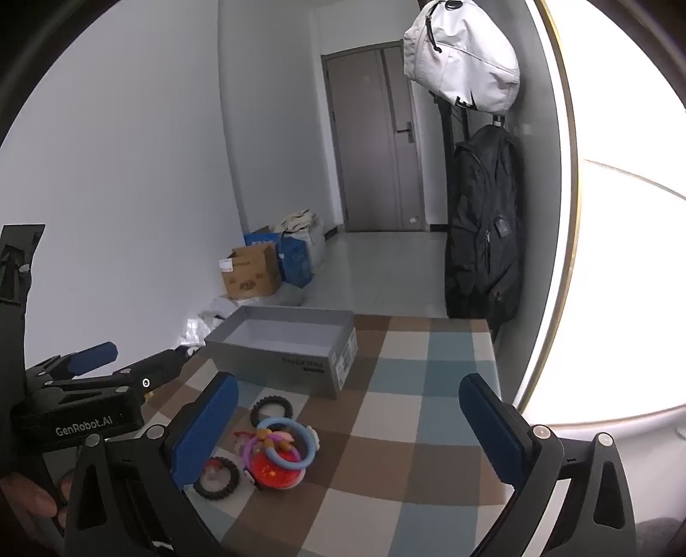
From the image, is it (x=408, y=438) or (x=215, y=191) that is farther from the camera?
(x=215, y=191)

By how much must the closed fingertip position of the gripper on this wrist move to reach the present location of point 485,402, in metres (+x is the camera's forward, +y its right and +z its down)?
(-0.049, 0.047, 0.000)

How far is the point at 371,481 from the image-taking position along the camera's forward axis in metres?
0.183

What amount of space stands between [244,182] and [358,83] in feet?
5.284

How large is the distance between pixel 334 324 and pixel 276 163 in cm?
169.1

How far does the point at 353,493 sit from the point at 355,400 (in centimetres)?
11.1

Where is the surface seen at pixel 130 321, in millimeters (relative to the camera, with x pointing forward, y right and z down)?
(789, -885, 97)

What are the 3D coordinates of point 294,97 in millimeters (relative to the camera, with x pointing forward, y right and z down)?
(1692, -458, -1656)

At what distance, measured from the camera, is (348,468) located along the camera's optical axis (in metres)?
0.198

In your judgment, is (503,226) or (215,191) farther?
(215,191)

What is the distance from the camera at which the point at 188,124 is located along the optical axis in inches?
34.85

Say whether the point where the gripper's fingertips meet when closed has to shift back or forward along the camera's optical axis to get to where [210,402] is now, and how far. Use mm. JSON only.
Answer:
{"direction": "back", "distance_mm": 51}

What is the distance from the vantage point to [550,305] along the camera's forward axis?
32.3 centimetres

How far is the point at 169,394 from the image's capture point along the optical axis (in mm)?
289

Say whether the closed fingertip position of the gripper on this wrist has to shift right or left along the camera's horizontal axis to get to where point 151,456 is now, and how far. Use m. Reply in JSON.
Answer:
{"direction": "left", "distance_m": 0.056}

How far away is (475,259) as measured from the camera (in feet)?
1.539

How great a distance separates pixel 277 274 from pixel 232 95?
114.9 cm

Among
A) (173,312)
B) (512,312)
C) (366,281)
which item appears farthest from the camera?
(366,281)

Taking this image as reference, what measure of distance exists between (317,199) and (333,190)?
1.056 feet

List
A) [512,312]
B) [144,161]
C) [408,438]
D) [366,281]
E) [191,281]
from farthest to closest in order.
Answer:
[366,281] → [191,281] → [144,161] → [512,312] → [408,438]

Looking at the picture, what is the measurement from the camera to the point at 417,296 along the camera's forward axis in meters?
1.332

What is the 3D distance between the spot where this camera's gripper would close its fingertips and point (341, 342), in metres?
0.162

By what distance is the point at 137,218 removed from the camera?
77.8 cm

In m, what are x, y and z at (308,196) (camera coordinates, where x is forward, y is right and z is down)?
(2.096, -0.351, -0.857)

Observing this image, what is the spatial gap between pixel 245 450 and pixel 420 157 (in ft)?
8.163

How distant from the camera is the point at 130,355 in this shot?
78.3cm

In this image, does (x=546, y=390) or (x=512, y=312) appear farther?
(x=512, y=312)
